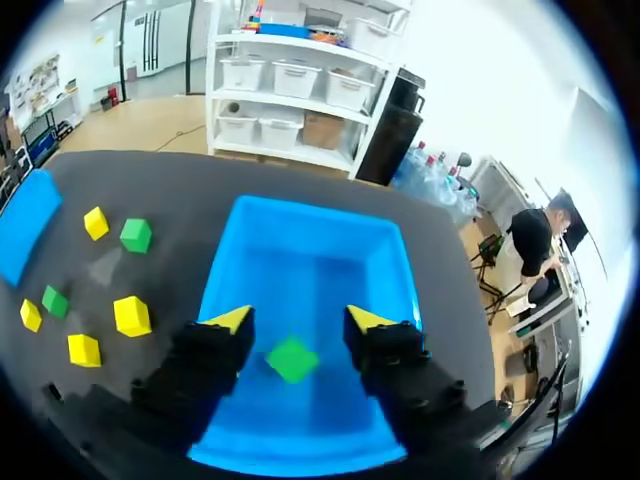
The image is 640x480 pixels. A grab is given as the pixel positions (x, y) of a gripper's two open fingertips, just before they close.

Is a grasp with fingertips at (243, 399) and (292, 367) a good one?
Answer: No

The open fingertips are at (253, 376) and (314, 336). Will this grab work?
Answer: Yes

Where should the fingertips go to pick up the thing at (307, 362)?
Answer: [[266, 379], [310, 342]]

